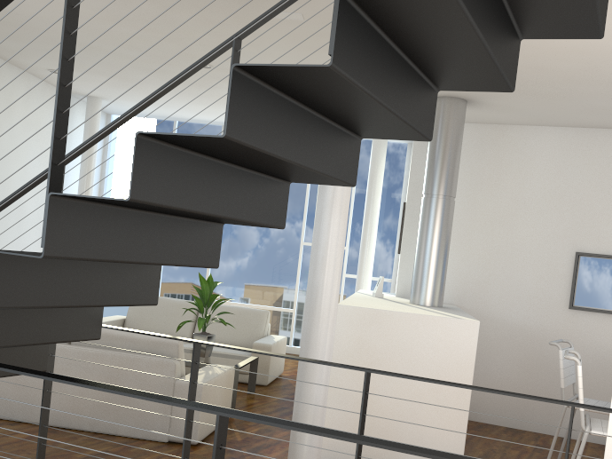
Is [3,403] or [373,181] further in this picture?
[373,181]

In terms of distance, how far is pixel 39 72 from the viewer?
22.9 feet

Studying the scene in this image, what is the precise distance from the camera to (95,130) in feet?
25.9

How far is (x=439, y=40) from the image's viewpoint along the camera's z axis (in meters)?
2.05

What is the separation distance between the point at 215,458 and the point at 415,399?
2.48m

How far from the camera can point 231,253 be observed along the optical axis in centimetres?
873

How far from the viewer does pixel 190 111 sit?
810cm

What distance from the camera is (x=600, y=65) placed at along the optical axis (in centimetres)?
403

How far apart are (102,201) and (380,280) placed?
3.65 meters

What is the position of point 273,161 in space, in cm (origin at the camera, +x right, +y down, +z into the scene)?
(-9, -19, 220)

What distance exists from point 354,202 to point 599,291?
3.49m

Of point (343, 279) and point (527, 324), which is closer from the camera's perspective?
point (527, 324)

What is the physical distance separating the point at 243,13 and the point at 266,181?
2248 mm

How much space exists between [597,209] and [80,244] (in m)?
4.31

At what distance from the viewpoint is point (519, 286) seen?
5699 mm

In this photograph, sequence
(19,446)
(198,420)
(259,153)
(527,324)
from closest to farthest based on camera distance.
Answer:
(259,153) < (19,446) < (198,420) < (527,324)

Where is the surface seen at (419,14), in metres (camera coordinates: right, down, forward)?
(0.26, -0.49, 1.86)

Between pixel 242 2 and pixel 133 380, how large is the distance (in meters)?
2.12

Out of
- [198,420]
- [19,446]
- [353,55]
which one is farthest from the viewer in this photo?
[198,420]

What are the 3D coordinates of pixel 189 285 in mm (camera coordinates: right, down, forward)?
(-1302, 625, 8773)

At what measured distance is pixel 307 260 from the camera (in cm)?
863

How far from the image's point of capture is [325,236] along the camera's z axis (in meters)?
3.44

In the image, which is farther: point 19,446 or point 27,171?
point 27,171
